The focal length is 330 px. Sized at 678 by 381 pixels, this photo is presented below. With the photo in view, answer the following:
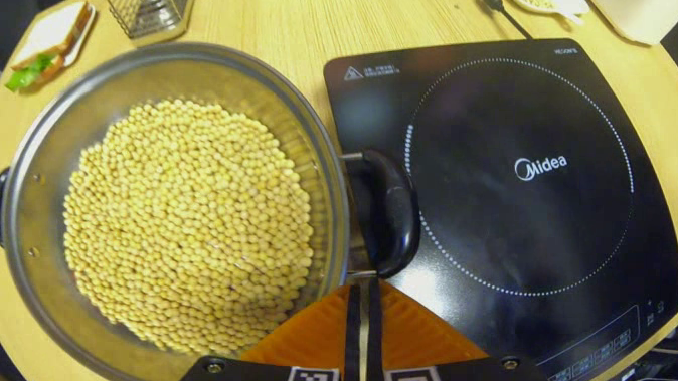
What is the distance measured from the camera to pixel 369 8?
29.8 centimetres

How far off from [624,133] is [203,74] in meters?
0.348

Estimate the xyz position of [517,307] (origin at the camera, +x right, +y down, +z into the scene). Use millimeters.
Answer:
(106, 86, 164)

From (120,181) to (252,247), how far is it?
130mm

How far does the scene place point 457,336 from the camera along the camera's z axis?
96 millimetres

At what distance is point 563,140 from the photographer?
193 millimetres

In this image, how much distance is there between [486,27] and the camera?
0.284 metres

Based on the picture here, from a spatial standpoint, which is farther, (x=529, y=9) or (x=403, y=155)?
(x=529, y=9)

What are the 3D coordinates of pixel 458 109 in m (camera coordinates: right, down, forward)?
(0.082, -0.061, 0.203)

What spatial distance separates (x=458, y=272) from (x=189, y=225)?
0.583 feet

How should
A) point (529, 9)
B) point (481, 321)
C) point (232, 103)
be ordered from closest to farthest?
point (481, 321)
point (232, 103)
point (529, 9)

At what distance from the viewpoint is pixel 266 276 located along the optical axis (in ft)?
0.652

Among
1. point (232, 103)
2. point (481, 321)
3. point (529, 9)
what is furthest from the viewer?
point (529, 9)

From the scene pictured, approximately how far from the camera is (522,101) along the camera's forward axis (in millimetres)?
203

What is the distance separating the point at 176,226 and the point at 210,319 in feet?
0.253

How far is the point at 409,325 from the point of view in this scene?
10.8 cm

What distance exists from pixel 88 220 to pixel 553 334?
0.351 meters

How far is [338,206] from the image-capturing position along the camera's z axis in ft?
0.536

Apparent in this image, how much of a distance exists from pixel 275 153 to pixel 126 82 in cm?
14.3

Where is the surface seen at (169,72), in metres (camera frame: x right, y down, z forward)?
(-0.131, -0.095, 0.205)

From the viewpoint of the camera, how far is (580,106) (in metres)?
0.200

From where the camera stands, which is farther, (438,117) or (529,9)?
(529,9)
